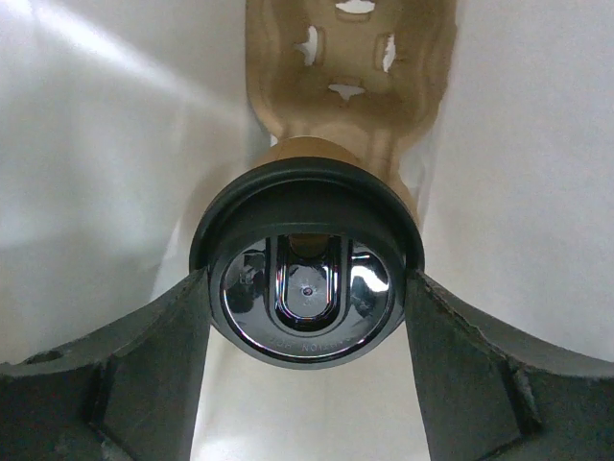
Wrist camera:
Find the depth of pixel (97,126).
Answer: 21.9 cm
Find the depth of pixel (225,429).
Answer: 28.6 cm
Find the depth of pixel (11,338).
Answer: 23.5 cm
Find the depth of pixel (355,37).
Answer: 21.1 cm
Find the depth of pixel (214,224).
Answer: 14.7 cm
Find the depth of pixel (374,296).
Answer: 14.8 cm
